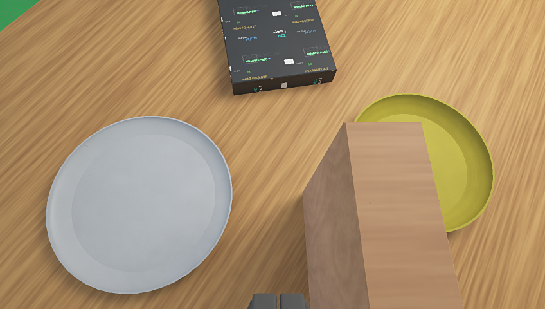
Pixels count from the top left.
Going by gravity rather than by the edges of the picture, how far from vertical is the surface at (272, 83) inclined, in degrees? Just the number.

0

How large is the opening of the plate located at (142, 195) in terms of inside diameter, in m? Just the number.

0.169

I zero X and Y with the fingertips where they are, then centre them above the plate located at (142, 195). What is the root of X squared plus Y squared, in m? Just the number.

0.141

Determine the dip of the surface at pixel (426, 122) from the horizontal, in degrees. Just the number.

1

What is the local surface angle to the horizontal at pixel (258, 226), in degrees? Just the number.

0

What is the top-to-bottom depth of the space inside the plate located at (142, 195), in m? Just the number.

0.009

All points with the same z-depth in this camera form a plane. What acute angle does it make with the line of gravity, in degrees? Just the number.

69

